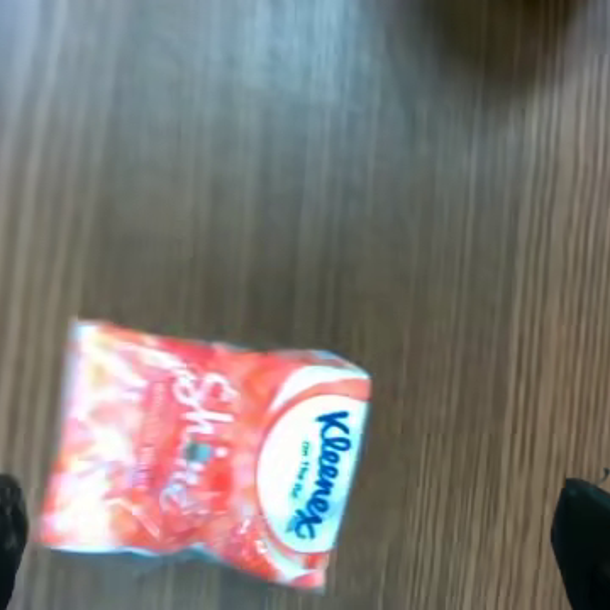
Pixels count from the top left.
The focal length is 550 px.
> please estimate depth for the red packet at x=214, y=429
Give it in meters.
0.123 m
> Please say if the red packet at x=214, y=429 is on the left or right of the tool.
Left
